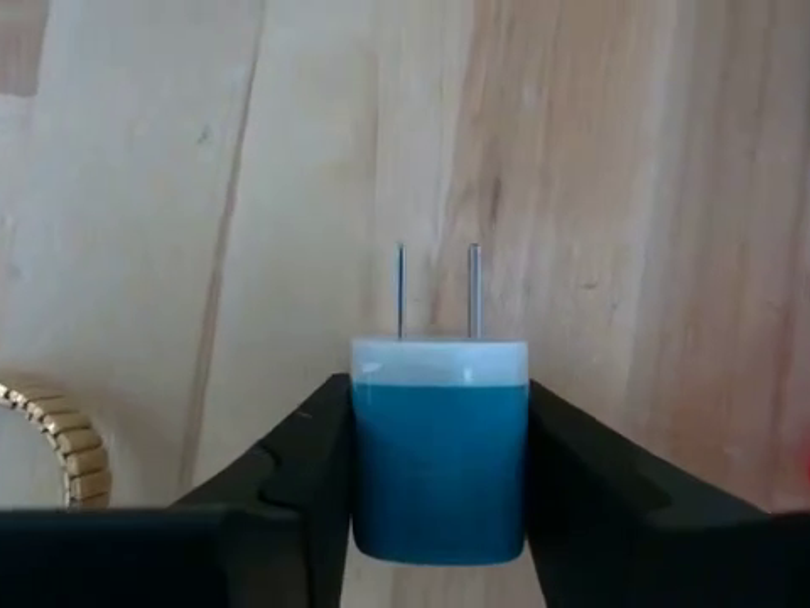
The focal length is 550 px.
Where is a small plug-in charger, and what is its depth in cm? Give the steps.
Pixel: (441, 389)
Endpoints: (353, 405), (527, 405)
Span in pixels = 527 - 353 = 174 px
Actual span ≈ 2.7 cm
Depth = focal length · actual span / span in pixels = 550 · 2.7 / 174 = 8.5 cm
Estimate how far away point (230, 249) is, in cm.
11.4
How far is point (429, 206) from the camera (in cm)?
11.6
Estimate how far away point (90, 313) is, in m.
0.113
